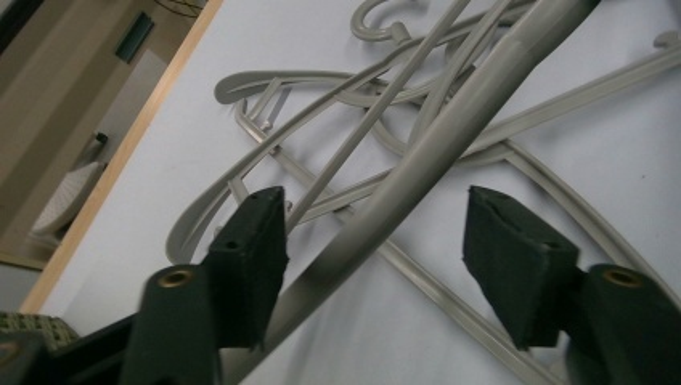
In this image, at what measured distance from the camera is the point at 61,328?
31.5cm

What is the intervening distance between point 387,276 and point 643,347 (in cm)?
15.7

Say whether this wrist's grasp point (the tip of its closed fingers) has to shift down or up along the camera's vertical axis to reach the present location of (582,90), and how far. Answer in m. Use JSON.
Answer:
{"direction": "up", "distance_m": 0.061}

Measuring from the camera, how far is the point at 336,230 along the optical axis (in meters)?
0.235

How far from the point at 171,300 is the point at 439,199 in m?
0.174

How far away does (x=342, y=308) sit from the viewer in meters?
0.209

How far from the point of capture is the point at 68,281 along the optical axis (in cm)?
36.4

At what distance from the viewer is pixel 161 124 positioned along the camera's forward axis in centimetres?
41.7

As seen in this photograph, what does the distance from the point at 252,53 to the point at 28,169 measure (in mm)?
1190

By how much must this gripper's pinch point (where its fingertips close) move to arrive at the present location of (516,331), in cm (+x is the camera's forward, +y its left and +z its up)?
(-3.7, -2.9, -2.3)

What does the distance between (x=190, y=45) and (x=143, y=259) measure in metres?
0.349

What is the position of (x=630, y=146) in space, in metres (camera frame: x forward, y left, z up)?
(0.173, -0.145, 0.023)

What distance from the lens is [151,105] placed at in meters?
0.503

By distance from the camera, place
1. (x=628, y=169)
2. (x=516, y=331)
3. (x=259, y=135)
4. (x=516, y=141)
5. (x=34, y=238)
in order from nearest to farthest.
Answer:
(x=516, y=331) < (x=628, y=169) < (x=516, y=141) < (x=259, y=135) < (x=34, y=238)

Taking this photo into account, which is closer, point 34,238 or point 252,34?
point 252,34

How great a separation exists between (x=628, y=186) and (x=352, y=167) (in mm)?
156

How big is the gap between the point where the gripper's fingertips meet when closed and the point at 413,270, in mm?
94

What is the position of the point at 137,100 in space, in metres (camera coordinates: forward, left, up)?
(1.923, 1.132, 0.513)

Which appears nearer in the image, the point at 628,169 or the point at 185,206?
the point at 628,169

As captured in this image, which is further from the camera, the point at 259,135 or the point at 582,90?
the point at 259,135

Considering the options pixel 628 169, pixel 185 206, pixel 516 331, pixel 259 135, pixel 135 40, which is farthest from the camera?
pixel 135 40

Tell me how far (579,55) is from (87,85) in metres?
1.500

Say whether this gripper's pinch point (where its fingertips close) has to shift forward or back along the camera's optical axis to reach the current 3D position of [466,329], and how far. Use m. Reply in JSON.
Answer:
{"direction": "forward", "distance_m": 0.051}

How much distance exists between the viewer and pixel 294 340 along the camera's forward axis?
21.5cm

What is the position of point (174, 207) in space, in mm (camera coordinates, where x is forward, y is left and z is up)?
(334, 160, -15)

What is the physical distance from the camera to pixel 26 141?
3.669 ft

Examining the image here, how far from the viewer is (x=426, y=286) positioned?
0.611 ft
